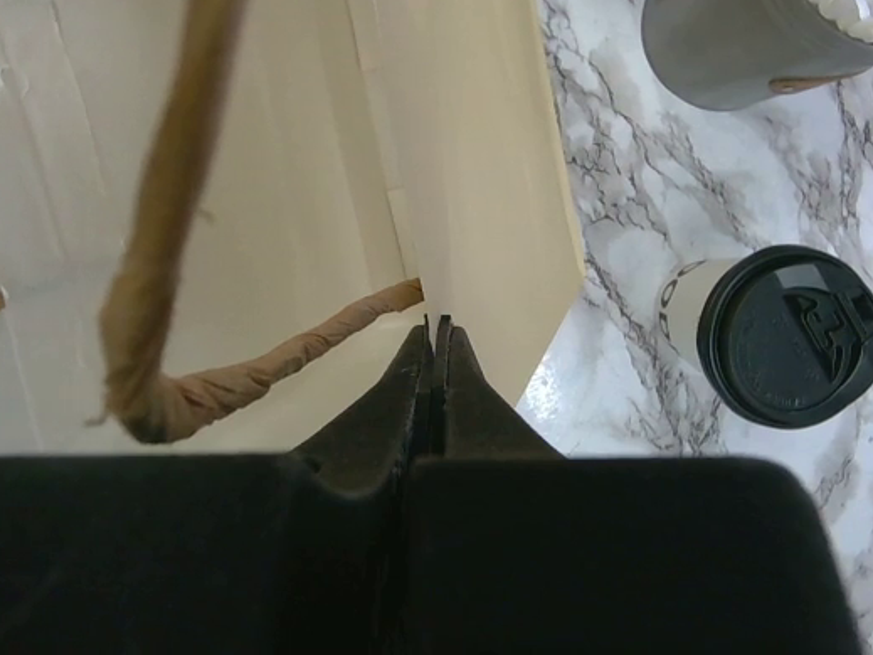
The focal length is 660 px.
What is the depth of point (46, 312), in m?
0.164
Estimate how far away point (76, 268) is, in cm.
17.0
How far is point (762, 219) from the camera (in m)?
0.431
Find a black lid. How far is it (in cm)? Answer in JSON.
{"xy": [793, 339], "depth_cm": 31.4}
